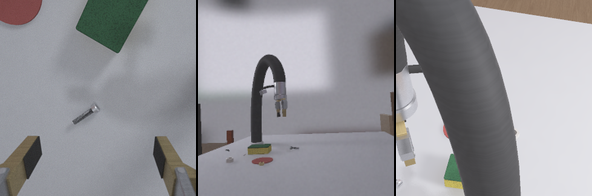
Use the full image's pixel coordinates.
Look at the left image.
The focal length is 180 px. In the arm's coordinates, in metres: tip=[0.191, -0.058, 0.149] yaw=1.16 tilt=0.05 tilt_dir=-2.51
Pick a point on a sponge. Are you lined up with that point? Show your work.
Sponge: pixel (110, 21)
Spot straight below the gripper: (108, 86)
Gap right in the picture ≈ 0.004 m
Gap up in the picture ≈ 0.110 m
Picture right, in the arm's axes = (cos(yaw), sin(yaw)) = (cos(1.16), sin(1.16)) = (0.399, 0.917)
Picture up, in the arm's axes = (-sin(yaw), cos(yaw)) = (-0.917, 0.399)
Move = gap right × picture right + gap up × picture up = 0.004 × (0.399, 0.917) + 0.110 × (-0.917, 0.399) = (-0.099, 0.048) m
Goal = tip + move = (0.191, -0.058) + (-0.099, 0.048) = (0.092, -0.010) m
Length of the move = √((-0.099)² + 0.048²) = 0.110 m
Lined up (within 0.02 m)? 0.110 ≥ 0.02, so no
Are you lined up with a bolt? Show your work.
Bolt: pixel (87, 113)
Spot straight below the gripper: (108, 86)
Gap right in the picture ≈ -0.039 m
Gap up in the picture ≈ -0.049 m
Picture right, in the arm's axes = (cos(yaw), sin(yaw)) = (cos(1.16), sin(1.16)) = (0.399, 0.917)
Picture up, in the arm's axes = (-sin(yaw), cos(yaw)) = (-0.917, 0.399)
Move = gap right × picture right + gap up × picture up = -0.039 × (0.399, 0.917) + (-0.049) × (-0.917, 0.399) = (0.029, -0.055) m
Goal = tip + move = (0.191, -0.058) + (0.029, -0.055) = (0.220, -0.113) m
Length of the move = √(0.029² + (-0.055)²) = 0.062 m
Lined up (within 0.02 m)? 0.062 ≥ 0.02, so no
